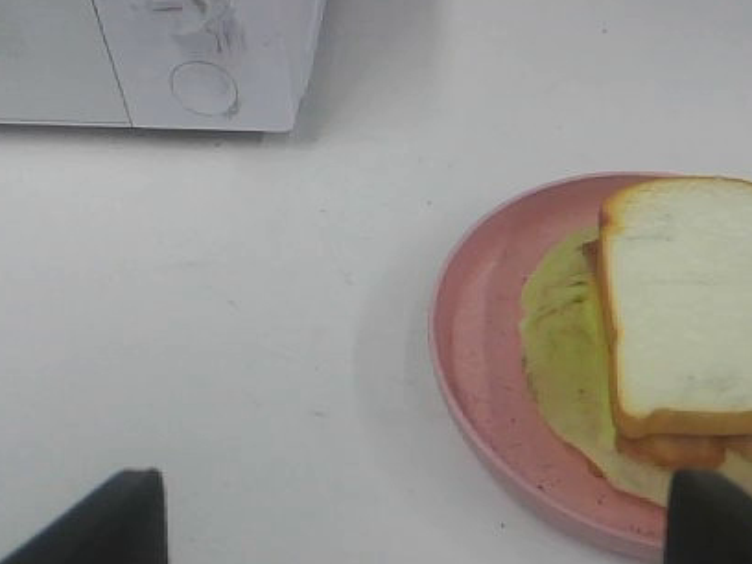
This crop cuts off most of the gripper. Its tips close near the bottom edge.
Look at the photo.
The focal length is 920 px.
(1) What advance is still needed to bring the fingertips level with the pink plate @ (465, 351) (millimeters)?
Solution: Around 300 millimeters to go.
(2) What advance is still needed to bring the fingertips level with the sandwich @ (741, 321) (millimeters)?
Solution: Around 251 millimeters to go.
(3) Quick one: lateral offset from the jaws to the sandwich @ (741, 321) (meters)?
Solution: Approximately 0.140 meters to the right.
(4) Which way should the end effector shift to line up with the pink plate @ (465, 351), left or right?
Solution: Easy: right.
